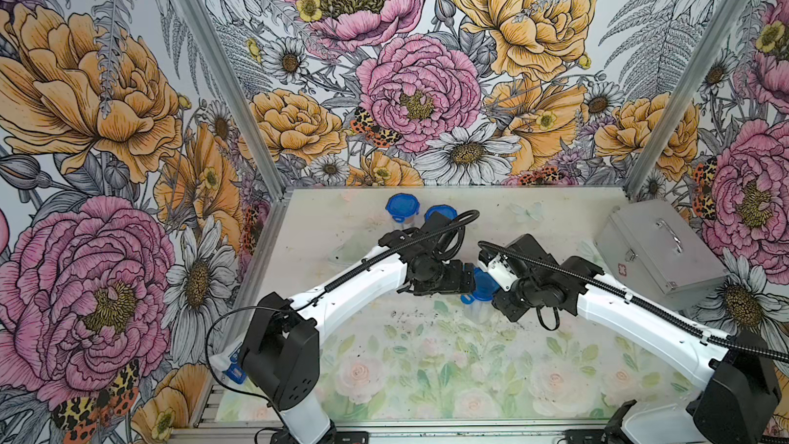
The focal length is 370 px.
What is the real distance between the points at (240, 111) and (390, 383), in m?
0.81
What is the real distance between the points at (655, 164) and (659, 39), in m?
0.39
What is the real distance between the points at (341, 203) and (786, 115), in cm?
111.8
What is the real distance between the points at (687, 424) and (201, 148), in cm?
107.9
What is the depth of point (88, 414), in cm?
59.8
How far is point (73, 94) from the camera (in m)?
0.57
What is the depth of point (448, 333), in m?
0.92
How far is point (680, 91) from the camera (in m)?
0.99
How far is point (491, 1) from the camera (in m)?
0.85
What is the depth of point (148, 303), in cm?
72.0
